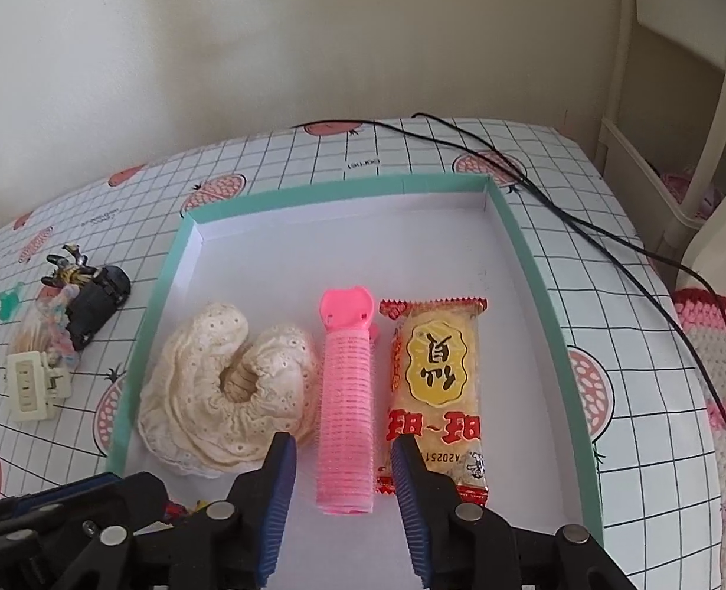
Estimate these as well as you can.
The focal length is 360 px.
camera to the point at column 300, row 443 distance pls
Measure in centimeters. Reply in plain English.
Estimated at 14.9 centimeters.
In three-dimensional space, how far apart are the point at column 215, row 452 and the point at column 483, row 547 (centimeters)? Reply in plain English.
Around 11.1 centimeters, point to point.
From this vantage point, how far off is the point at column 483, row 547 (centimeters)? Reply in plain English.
The point at column 483, row 547 sits about 6.1 centimeters away.
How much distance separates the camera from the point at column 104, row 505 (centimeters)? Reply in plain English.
Estimated at 7.8 centimeters.
